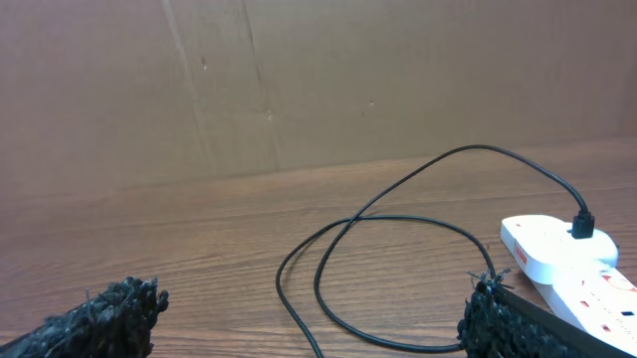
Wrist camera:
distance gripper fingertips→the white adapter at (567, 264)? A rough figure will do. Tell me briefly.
The Euclidean distance from the gripper fingertips to the white adapter at (567, 264) is 27 centimetres.
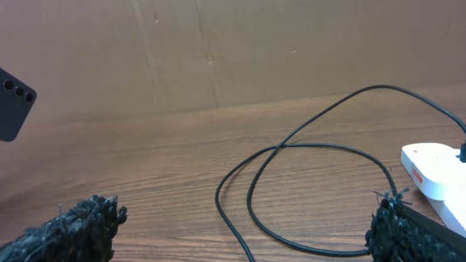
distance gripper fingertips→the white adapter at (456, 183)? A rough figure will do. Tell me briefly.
The Euclidean distance from the gripper fingertips to the white adapter at (456, 183) is 27 centimetres.
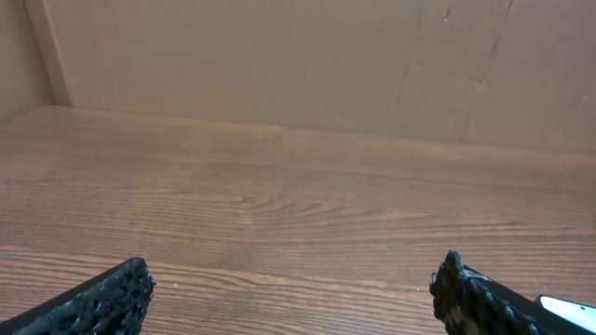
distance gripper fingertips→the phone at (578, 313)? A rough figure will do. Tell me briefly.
The Euclidean distance from the gripper fingertips to the phone at (578, 313) is 33 centimetres.
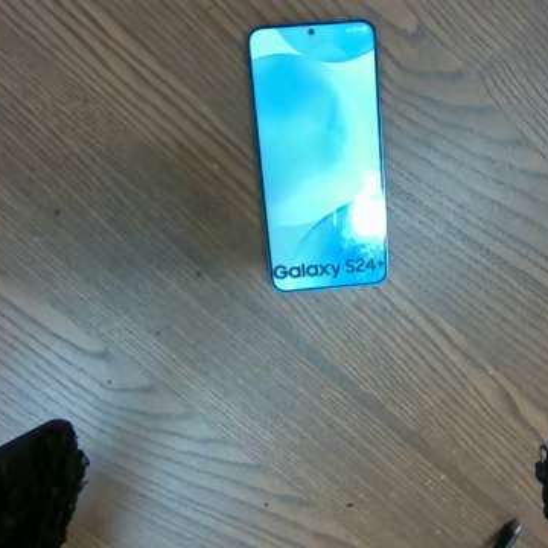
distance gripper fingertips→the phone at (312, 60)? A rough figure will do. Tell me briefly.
The Euclidean distance from the gripper fingertips to the phone at (312, 60) is 25 centimetres.
